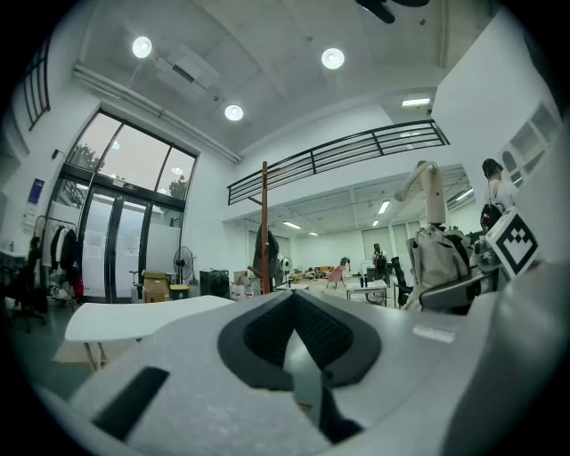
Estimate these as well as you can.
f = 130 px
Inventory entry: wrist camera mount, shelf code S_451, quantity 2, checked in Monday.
**Question:** How much distance separates the camera from the point seen at (264, 215)? Reply in plain English.
**Answer:** Relative to the camera, the point seen at (264, 215) sits at a depth of 0.73 meters.

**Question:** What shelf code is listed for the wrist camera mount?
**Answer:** S_451

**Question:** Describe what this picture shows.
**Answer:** A fisheye view past dark gripper fingers shows a high-ceilinged room with glass doors, a railed upper level, a robot arm, white tables and a few people.

**Question:** Which is the more distant of point (253, 231) and point (175, 232)? Reply in plain English.
**Answer:** Of point (253, 231) and point (175, 232), the one sitting further away is point (253, 231).

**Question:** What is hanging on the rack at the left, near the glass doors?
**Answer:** Clothes are hanging on the rack.

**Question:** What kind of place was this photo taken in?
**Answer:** A large indoor workspace

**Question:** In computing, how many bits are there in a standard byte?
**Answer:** A standard byte has eight bits.

